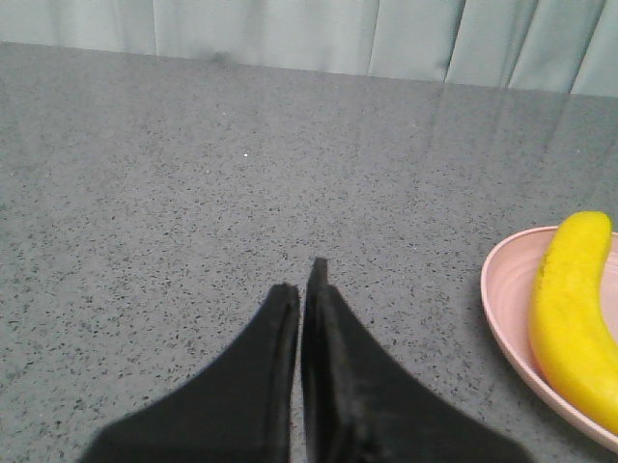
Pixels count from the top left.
Q1. What's the range from the camera to the banana seen at (575, 309) (centimetres)? Tell me briefly.
A1. Depth: 27.4 cm.

Q2. What's the range from the camera to point (575, 68) (centimetres)? Tell me briefly.
A2. Depth: 70.5 cm.

Q3. What's the range from the camera to point (122, 220) (centimetres)? Tell me briefly.
A3. Depth: 38.4 cm.

Q4. What's the range from the camera to point (495, 211) (centimetres)? Tell me briefly.
A4. Depth: 43.4 cm.

Q5. What's the range from the camera to point (588, 283) (centimetres)? Tell me briefly.
A5. Depth: 29.0 cm.

